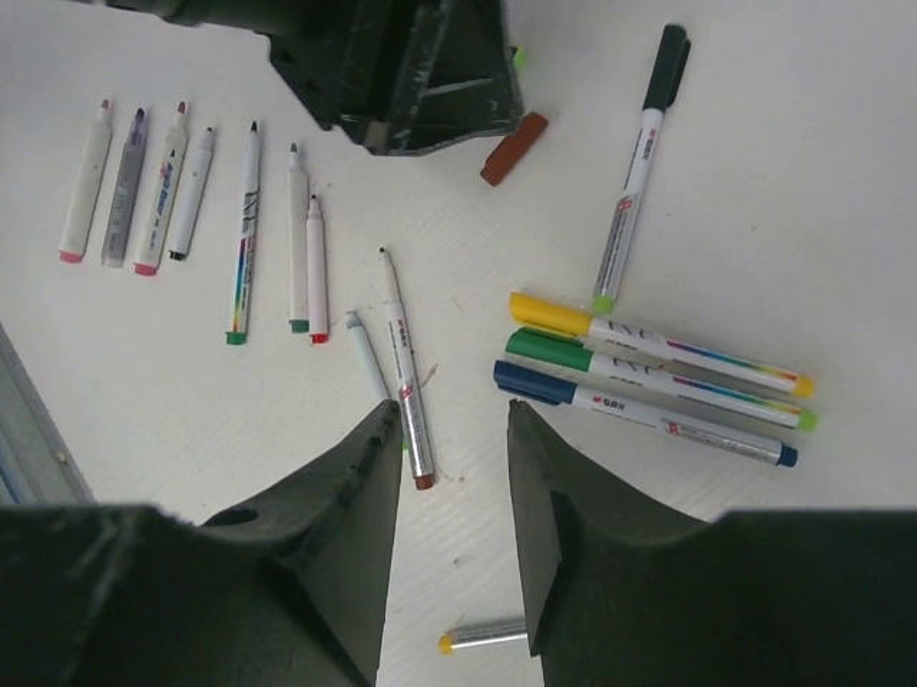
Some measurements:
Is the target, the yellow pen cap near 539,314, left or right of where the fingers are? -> right
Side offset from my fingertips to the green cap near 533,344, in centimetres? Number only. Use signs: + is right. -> +3.7
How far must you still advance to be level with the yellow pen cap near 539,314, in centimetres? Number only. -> 10.7
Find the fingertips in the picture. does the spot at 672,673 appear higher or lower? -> lower
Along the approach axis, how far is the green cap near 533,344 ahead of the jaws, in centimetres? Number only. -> 9.5
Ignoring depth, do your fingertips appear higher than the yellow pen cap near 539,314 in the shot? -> no
